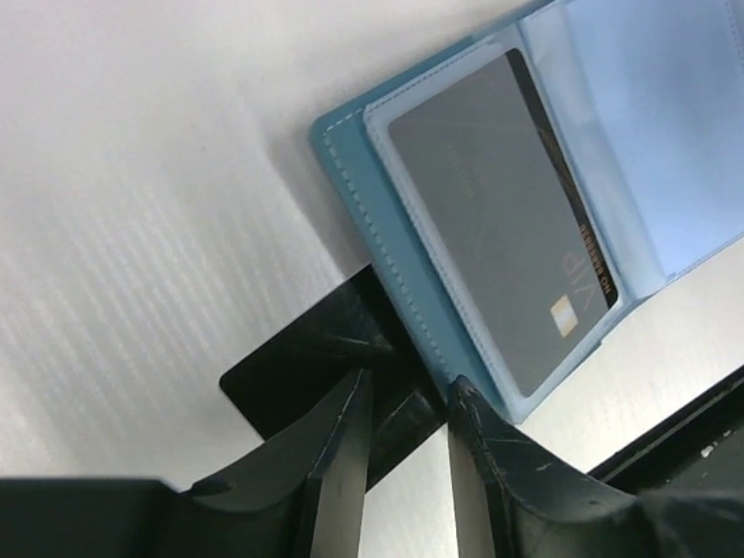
Q1. From the camera's view, does the small teal-blue soft card holder at (650, 74) sit to the right or to the left of the black VIP card?
A1. Right

Q2. Would the fingertips go beyond being level with the small teal-blue soft card holder at (650, 74) if the gripper moved 5 cm the way it points? Return a boolean.
A2. False

